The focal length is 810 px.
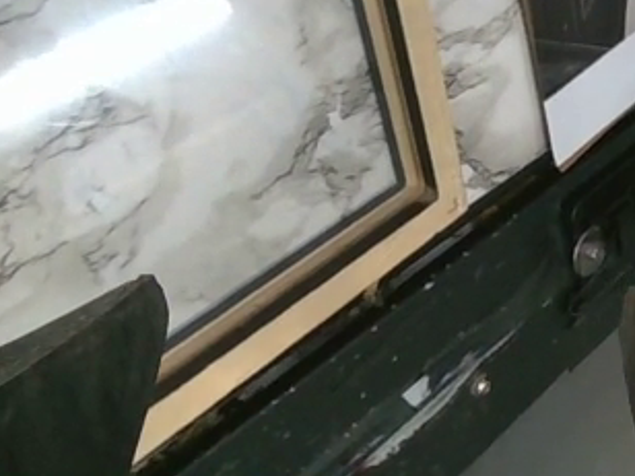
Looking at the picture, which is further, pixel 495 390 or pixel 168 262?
pixel 495 390

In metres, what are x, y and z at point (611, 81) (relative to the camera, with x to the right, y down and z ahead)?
(0.154, -0.082, 0.406)

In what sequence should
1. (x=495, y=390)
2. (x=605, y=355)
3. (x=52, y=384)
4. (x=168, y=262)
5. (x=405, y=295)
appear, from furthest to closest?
1. (x=605, y=355)
2. (x=495, y=390)
3. (x=405, y=295)
4. (x=168, y=262)
5. (x=52, y=384)

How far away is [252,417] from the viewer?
0.33 meters

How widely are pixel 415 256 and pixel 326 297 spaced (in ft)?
0.23

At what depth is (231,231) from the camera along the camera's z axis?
29.6 centimetres

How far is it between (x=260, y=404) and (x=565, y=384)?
222 mm

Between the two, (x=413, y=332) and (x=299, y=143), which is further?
(x=413, y=332)

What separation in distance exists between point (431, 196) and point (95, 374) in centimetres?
22.4

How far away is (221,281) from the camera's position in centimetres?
30.0

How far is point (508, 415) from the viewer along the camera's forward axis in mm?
442

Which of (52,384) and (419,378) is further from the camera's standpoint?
(419,378)

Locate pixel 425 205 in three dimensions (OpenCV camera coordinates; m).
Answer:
(0.045, -0.014, 0.328)

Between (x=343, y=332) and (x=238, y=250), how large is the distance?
0.07 meters

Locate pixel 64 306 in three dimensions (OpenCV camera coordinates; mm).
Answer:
(-78, 21, 266)

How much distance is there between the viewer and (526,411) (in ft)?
1.50

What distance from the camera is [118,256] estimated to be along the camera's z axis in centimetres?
27.1

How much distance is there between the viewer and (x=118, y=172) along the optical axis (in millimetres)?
262

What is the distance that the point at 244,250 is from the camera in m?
0.30

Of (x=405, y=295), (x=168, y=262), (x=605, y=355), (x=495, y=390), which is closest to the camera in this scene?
(x=168, y=262)

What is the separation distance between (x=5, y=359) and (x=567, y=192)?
1.173 ft

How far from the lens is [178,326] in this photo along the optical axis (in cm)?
29.4

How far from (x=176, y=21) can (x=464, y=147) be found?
0.15 m
